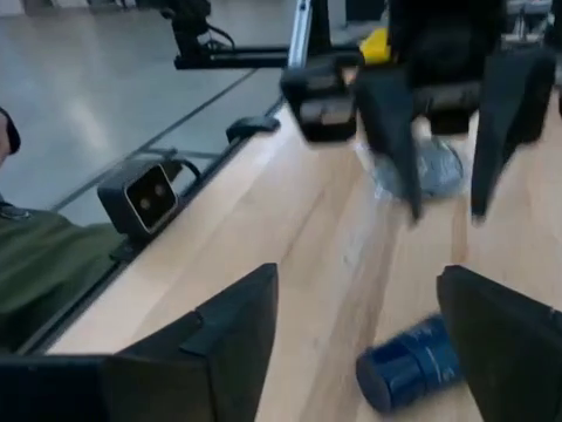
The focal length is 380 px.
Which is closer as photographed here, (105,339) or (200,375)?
(200,375)

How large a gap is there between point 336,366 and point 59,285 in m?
0.444

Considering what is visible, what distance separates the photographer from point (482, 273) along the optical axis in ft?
0.756

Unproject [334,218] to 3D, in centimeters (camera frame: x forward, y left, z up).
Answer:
(30.0, -4.3, -0.6)

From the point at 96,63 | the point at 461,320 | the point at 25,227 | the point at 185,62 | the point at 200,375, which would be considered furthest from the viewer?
the point at 96,63

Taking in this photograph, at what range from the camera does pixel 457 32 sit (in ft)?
0.597

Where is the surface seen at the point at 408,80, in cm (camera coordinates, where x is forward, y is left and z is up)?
(18.7, -6.4, 6.6)

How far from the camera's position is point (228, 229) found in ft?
1.014

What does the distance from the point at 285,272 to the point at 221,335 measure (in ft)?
0.644

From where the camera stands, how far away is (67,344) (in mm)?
243

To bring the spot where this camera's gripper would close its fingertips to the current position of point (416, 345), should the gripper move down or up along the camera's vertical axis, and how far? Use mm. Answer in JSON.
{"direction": "down", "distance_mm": 43}

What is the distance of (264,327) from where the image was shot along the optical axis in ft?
0.295

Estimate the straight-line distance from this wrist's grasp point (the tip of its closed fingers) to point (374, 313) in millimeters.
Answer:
125

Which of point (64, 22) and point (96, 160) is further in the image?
point (64, 22)

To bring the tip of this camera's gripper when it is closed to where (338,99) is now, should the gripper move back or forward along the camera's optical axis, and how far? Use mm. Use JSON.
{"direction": "forward", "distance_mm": 97}

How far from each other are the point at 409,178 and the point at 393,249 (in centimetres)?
11.0

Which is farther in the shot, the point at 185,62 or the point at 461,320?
the point at 185,62

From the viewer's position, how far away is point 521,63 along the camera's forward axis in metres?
0.153

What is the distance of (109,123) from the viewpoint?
2.802 meters

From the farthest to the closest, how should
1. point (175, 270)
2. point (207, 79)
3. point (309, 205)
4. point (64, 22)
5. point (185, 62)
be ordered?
point (64, 22) > point (207, 79) > point (185, 62) > point (309, 205) > point (175, 270)

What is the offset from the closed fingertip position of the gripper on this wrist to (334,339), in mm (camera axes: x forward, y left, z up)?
(104, -9, -52)

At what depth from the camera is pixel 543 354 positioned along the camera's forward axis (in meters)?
0.059

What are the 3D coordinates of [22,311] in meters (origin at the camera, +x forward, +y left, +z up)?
(0.485, 0.307, -0.120)

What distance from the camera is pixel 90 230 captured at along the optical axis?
606 millimetres

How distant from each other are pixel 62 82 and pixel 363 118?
4300 millimetres

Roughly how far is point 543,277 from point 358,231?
0.124m

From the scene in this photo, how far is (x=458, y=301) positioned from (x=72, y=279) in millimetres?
538
